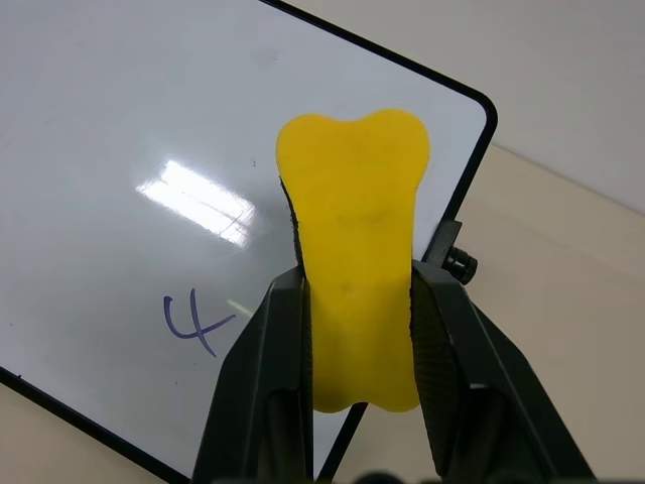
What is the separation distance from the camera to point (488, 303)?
0.542ft

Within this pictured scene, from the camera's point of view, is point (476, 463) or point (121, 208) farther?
point (121, 208)

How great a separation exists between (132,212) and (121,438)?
86 mm

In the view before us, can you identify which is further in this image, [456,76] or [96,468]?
[456,76]

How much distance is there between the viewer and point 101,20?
174mm

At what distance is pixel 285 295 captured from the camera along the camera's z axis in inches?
3.22

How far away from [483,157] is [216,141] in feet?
0.38

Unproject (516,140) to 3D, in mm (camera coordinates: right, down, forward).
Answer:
(90, -46, 180)

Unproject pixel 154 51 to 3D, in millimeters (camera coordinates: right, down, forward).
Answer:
(-72, -84, 173)

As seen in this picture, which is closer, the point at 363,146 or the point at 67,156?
the point at 363,146

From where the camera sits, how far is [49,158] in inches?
6.43

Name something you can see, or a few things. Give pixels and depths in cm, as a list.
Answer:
- yellow eraser (355,253): 9.1 cm
- squiggle (194,322): 15.5 cm

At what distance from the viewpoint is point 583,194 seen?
181 millimetres

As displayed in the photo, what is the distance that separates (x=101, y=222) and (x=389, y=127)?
0.12 m

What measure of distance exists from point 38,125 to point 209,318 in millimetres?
109

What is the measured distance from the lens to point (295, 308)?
7.7 centimetres

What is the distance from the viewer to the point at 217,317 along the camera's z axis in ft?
0.51

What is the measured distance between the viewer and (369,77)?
0.17 meters
